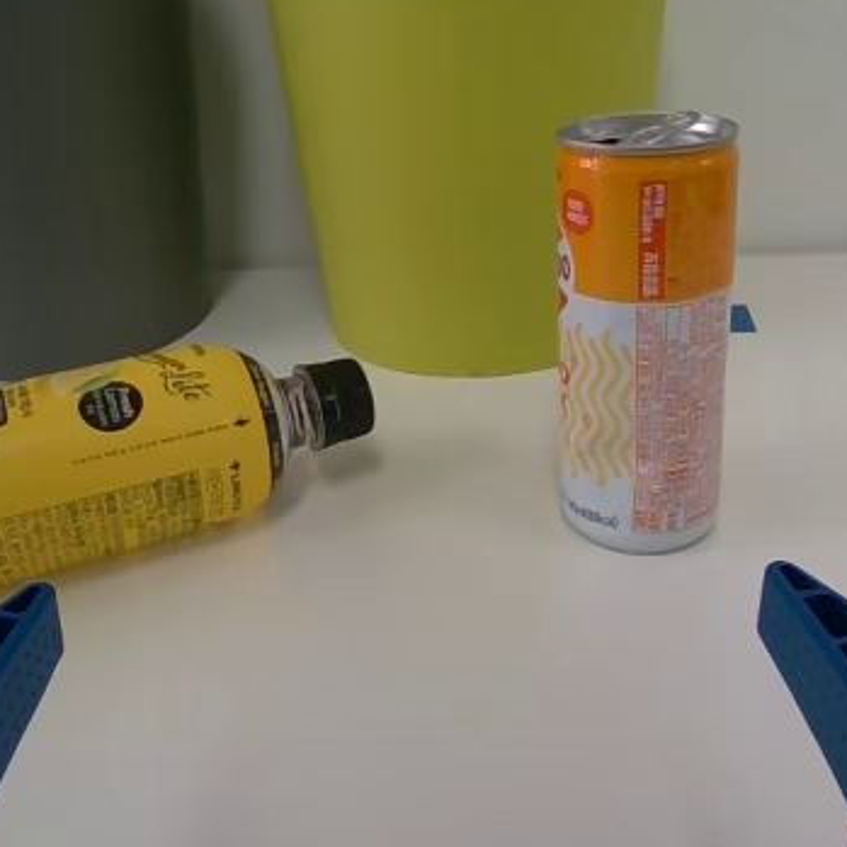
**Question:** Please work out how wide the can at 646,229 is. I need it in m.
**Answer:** My estimate is 0.049 meters.

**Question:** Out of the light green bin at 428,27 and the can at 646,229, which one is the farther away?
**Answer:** That's the light green bin.

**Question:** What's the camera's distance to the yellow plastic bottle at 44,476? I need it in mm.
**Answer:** Its depth is about 292 millimeters.

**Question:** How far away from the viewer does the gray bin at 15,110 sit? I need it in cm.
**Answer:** I'd estimate 43.0 centimeters.

